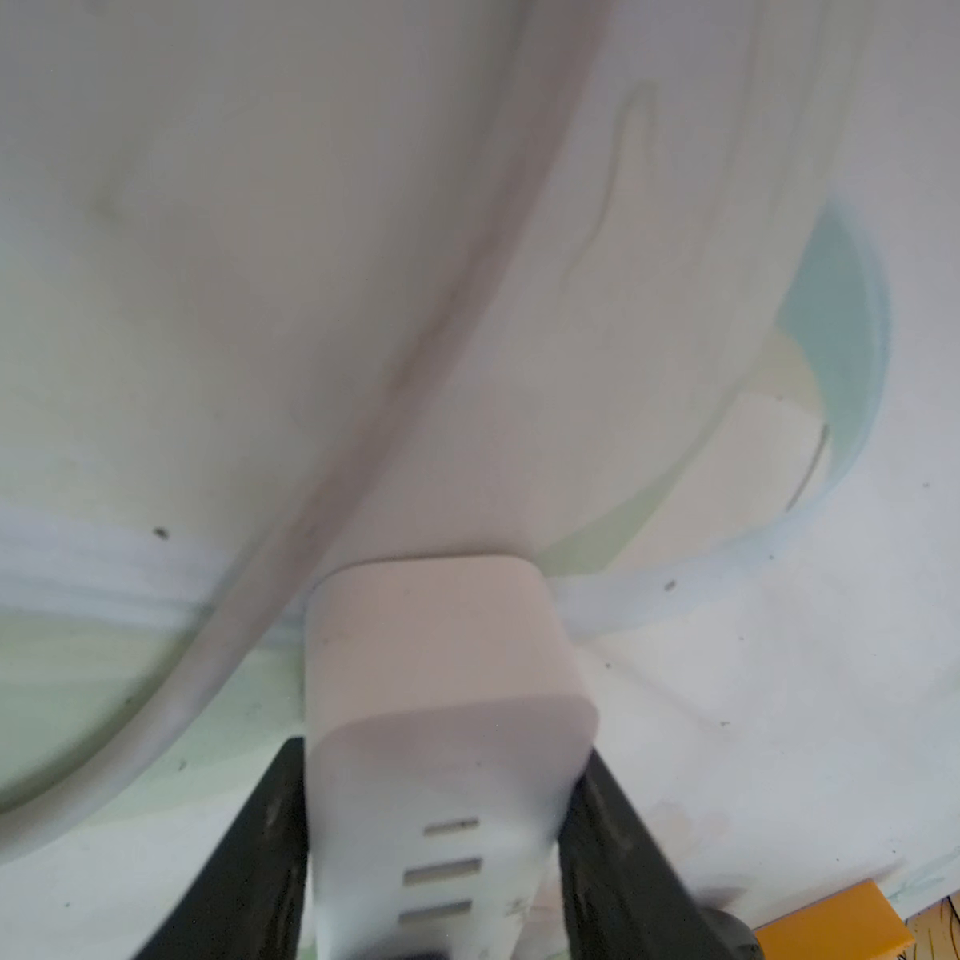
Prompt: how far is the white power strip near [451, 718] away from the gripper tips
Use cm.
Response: About 3.4 cm

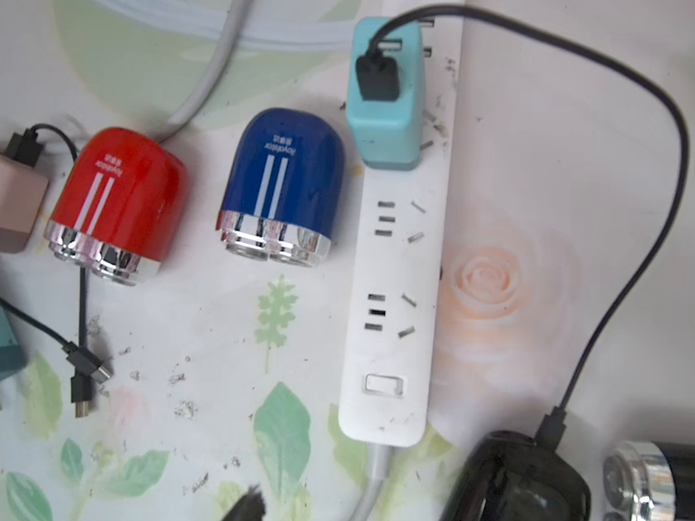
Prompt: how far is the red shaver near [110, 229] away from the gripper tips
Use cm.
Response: About 18.5 cm

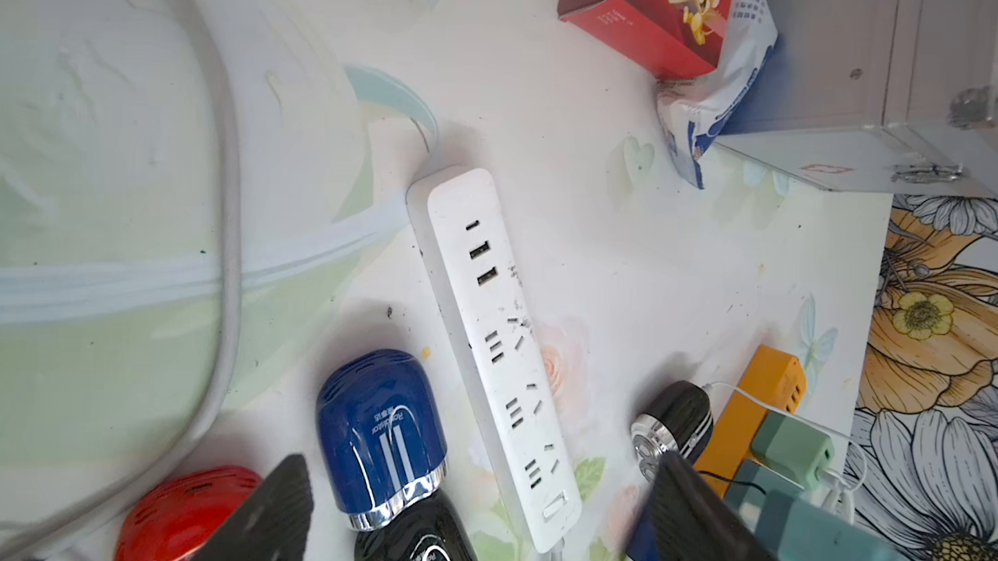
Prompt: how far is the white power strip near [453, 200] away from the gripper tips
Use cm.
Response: About 14.5 cm

